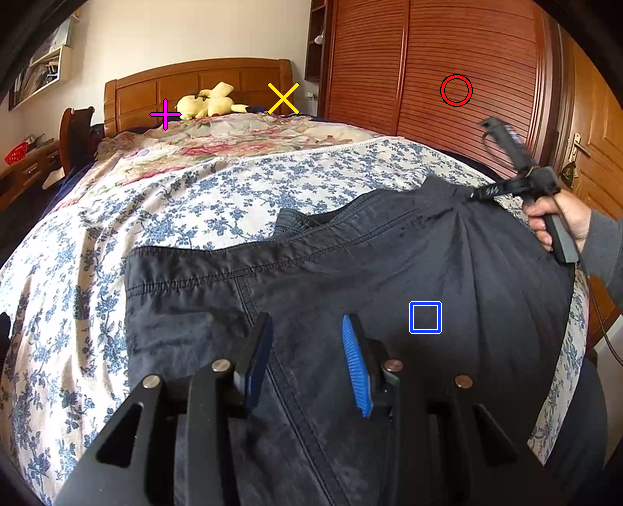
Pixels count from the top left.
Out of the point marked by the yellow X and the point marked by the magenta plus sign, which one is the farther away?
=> The point marked by the yellow X
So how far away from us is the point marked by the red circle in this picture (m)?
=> Around 0.656 m
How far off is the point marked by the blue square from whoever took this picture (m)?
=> Around 0.172 m
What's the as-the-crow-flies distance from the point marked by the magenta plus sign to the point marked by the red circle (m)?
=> Around 1.691 m
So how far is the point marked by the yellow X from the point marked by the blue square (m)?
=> Around 1.929 m
